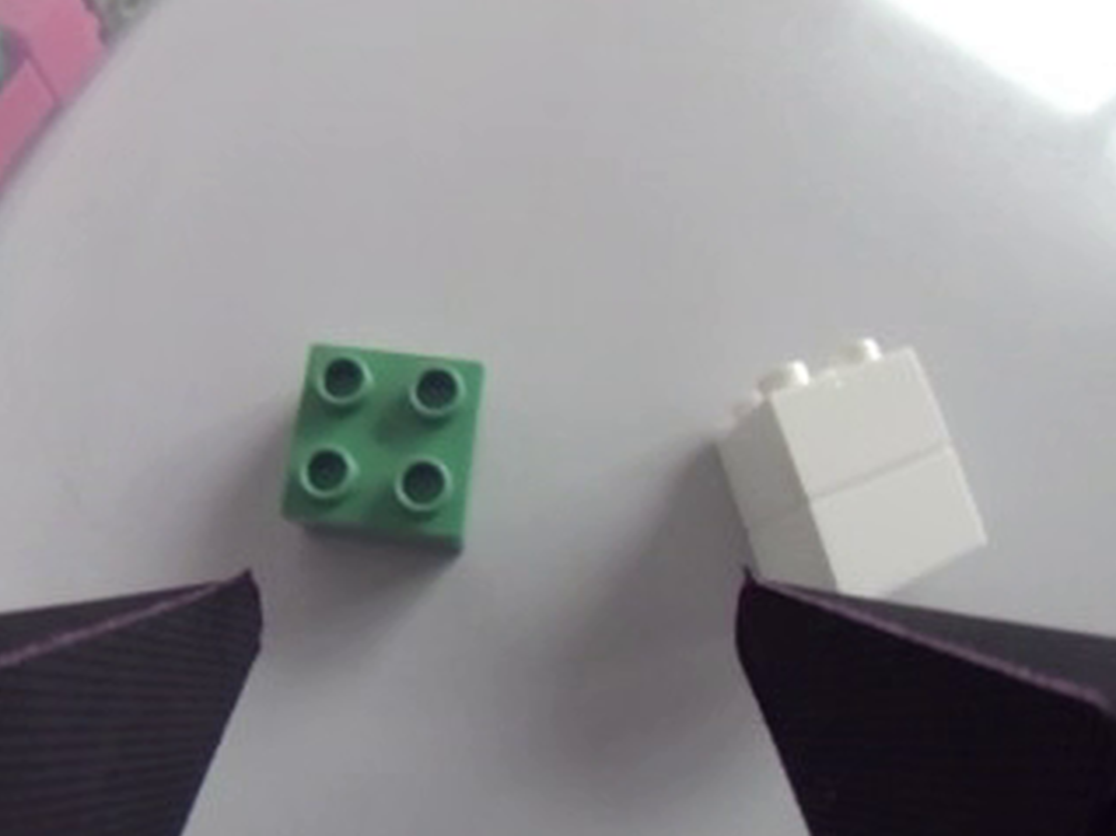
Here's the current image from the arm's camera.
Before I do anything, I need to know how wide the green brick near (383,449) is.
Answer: 3.1 centimeters
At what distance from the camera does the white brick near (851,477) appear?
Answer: 12.1 centimeters
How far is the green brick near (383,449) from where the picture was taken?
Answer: 13.2 centimeters
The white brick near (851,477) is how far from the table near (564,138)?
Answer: 9.9 centimeters
